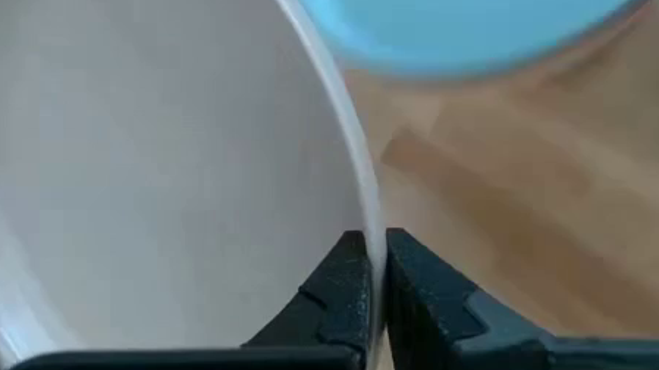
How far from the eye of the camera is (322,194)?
12.2cm

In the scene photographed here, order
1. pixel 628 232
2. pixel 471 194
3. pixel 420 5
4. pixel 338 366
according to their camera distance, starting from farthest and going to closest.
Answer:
1. pixel 471 194
2. pixel 628 232
3. pixel 420 5
4. pixel 338 366

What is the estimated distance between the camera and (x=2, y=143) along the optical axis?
0.548ft

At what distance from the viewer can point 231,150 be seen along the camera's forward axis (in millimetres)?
135

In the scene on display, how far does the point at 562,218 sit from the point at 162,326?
0.265 m

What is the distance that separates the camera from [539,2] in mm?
192

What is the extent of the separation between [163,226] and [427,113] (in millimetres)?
265

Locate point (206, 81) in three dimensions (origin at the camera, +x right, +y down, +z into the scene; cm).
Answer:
(-3.4, -2.9, 13.2)

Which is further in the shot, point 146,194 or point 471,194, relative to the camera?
point 471,194

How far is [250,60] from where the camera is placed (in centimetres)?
12.3

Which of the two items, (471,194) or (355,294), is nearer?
(355,294)

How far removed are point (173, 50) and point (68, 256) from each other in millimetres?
86

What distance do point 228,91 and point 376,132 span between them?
269 millimetres

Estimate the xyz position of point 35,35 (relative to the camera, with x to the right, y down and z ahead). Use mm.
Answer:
(-94, -48, 150)

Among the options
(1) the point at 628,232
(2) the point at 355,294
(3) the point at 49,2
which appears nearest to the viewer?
(2) the point at 355,294

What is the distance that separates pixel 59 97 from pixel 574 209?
0.987 feet

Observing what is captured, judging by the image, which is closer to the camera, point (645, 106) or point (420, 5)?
point (420, 5)

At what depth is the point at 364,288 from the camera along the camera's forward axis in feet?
0.250

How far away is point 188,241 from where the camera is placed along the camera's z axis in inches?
5.87

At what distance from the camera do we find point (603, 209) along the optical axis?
30.7 centimetres

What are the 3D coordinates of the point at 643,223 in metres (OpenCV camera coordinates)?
(0.196, 0.024, 0.296)

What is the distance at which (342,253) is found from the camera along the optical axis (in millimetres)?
91

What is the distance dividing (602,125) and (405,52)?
0.186 meters
